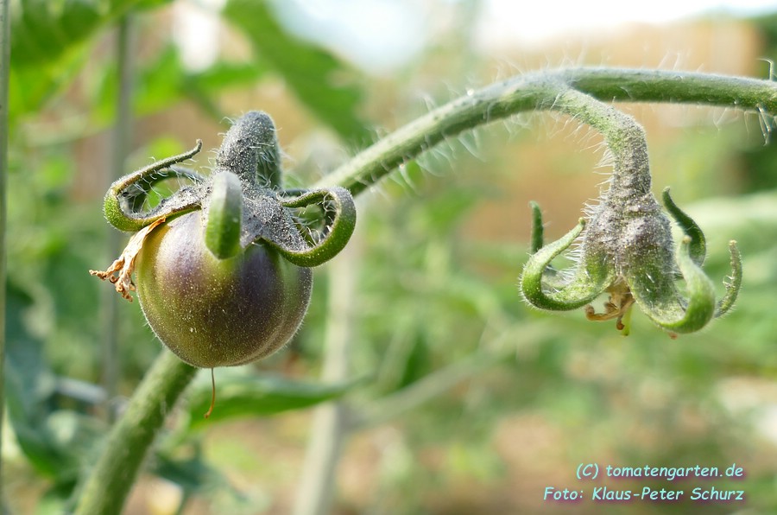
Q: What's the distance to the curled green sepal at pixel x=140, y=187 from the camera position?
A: roughly 0.074 meters
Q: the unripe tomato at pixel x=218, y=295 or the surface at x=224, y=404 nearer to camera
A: the unripe tomato at pixel x=218, y=295
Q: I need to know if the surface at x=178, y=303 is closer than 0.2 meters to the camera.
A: yes
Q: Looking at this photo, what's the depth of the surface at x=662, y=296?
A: roughly 0.071 meters
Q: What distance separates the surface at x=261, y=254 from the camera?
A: roughly 0.070 meters
